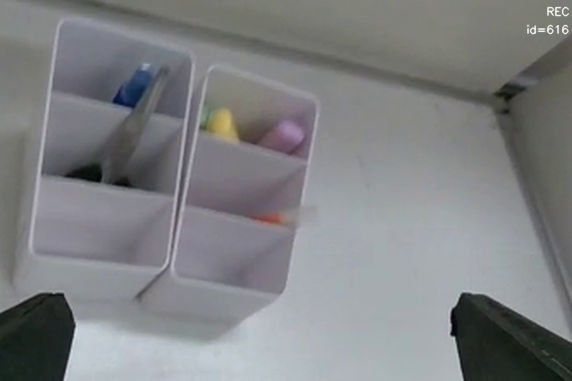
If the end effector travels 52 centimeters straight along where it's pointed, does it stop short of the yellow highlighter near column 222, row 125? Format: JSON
{"value": false}
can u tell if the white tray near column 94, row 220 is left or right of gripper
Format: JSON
{"value": "left"}
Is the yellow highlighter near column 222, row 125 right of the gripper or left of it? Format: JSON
{"value": "left"}
